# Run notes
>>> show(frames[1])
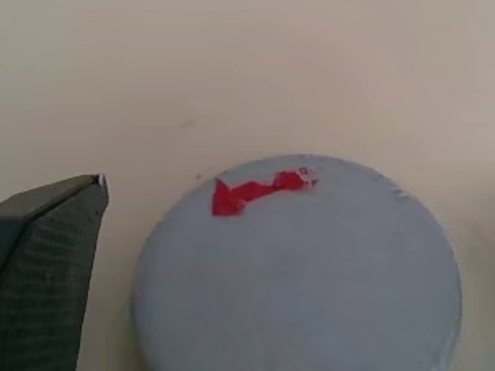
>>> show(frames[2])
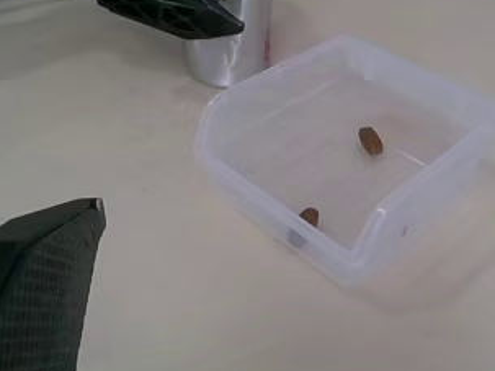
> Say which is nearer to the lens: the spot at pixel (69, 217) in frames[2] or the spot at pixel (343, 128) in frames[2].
spot at pixel (69, 217) in frames[2]
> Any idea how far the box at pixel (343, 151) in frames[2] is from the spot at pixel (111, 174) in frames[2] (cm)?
11.8
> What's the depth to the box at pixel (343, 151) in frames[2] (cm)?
33.2
